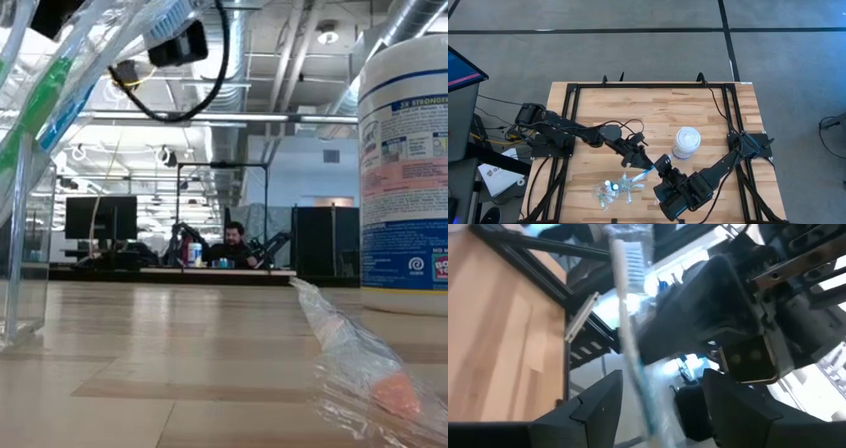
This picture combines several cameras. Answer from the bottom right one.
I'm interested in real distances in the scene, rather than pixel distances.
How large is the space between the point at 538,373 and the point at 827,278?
1.370 ft

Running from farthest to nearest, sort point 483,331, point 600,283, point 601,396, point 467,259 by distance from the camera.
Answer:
1. point 600,283
2. point 467,259
3. point 483,331
4. point 601,396

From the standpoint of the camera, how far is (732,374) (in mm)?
191

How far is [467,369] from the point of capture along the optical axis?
0.275m

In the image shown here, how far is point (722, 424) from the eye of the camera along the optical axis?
3.35 inches

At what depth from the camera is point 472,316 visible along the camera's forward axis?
1.045ft

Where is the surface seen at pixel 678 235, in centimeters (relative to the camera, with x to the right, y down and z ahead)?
(7.6, -23.8, 49.9)

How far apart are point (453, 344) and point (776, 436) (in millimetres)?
365

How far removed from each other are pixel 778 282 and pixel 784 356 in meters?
0.075

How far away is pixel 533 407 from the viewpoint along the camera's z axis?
34.0 centimetres

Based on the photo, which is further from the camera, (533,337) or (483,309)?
(533,337)

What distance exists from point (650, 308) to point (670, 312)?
1.2cm

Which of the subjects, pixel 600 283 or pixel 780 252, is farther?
pixel 600 283

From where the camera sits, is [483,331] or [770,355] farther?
[483,331]

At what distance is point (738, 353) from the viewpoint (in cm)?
18.5

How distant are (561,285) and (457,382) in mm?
367

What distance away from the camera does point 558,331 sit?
50.7 cm

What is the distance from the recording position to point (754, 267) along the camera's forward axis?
139mm

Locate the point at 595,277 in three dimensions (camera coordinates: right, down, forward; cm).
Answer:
(-13.6, -15.5, 55.3)

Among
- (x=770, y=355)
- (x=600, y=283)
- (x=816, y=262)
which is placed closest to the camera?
(x=816, y=262)

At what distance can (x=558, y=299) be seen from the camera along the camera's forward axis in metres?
0.553

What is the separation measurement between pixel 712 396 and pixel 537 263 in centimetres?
55.8

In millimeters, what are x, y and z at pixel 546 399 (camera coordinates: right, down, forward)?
(-181, 114, 374)
